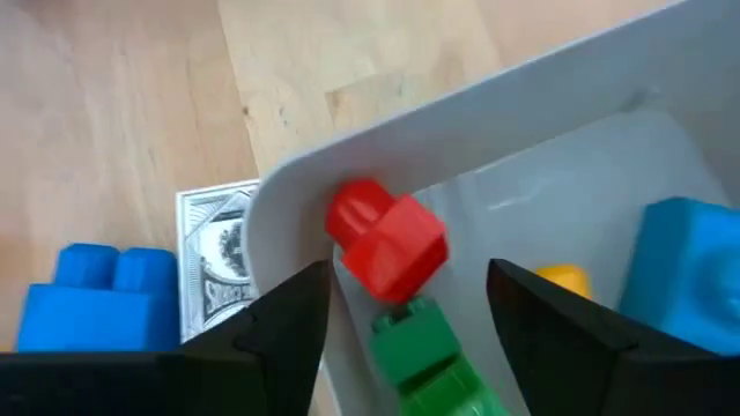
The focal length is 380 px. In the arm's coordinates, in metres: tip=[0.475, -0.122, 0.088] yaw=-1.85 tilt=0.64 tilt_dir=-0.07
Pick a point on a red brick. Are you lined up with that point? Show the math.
Red brick: pixel (387, 244)
Going straight down, the gripper lands at: (409, 275)
Offset right in the picture: about -0.006 m
Offset up in the picture: about 0.010 m
Picture right, in the arm's axes = (cos(yaw), sin(yaw)) = (cos(-1.85), sin(-1.85)) = (-0.276, -0.961)
Picture up, in the arm's axes = (-sin(yaw), cos(yaw)) = (0.961, -0.276)
Move = offset right * picture right + offset up * picture up = -0.006 * (-0.276, -0.961) + 0.010 * (0.961, -0.276) = (0.011, 0.003) m
New position = tip + move = (0.475, -0.122) + (0.011, 0.003) = (0.486, -0.119) m
Length of the move = sqrt(0.011^2 + 0.003^2) = 0.011 m
Lined up (within 0.02 m)? 0.011 < 0.02, so yes
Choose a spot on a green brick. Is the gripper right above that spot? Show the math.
Green brick: pixel (428, 351)
Going straight down, the gripper lands at: (409, 275)
Offset right in the picture: about 0.005 m
Offset up in the picture: about -0.026 m
Picture right, in the arm's axes = (cos(yaw), sin(yaw)) = (cos(-1.85), sin(-1.85)) = (-0.276, -0.961)
Picture up, in the arm's axes = (-sin(yaw), cos(yaw)) = (0.961, -0.276)
Move = offset right * picture right + offset up * picture up = 0.005 * (-0.276, -0.961) + (-0.026) * (0.961, -0.276) = (-0.026, 0.002) m
New position = tip + move = (0.475, -0.122) + (-0.026, 0.002) = (0.449, -0.120) m
Length of the move = sqrt((-0.026)^2 + 0.002^2) = 0.026 m
Lined up (within 0.02 m)? 0.026 >= 0.02, so no
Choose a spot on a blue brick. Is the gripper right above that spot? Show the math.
Blue brick: pixel (688, 260)
Going straight down, the gripper lands at: (409, 275)
Offset right in the picture: about 0.097 m
Offset up in the picture: about 0.007 m
Picture right, in the arm's axes = (cos(yaw), sin(yaw)) = (cos(-1.85), sin(-1.85)) = (-0.276, -0.961)
Picture up, in the arm's axes = (-sin(yaw), cos(yaw)) = (0.961, -0.276)
Move = offset right * picture right + offset up * picture up = 0.097 * (-0.276, -0.961) + 0.007 * (0.961, -0.276) = (-0.020, -0.095) m
New position = tip + move = (0.475, -0.122) + (-0.020, -0.095) = (0.455, -0.217) m
Length of the move = sqrt((-0.020)^2 + (-0.095)^2) = 0.097 m
Lined up (within 0.02 m)? 0.097 >= 0.02, so no
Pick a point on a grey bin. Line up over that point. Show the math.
Grey bin: pixel (544, 105)
Going straight down, the gripper lands at: (409, 275)
Offset right in the picture: about 0.050 m
Offset up in the picture: about 0.063 m
Picture right, in the arm's axes = (cos(yaw), sin(yaw)) = (cos(-1.85), sin(-1.85)) = (-0.276, -0.961)
Picture up, in the arm's axes = (-sin(yaw), cos(yaw)) = (0.961, -0.276)
Move = offset right * picture right + offset up * picture up = 0.050 * (-0.276, -0.961) + 0.063 * (0.961, -0.276) = (0.047, -0.065) m
New position = tip + move = (0.475, -0.122) + (0.047, -0.065) = (0.522, -0.187) m
Length of the move = sqrt(0.047^2 + (-0.065)^2) = 0.080 m
Lined up before moving (within 0.02 m)? 0.080 >= 0.02, so no
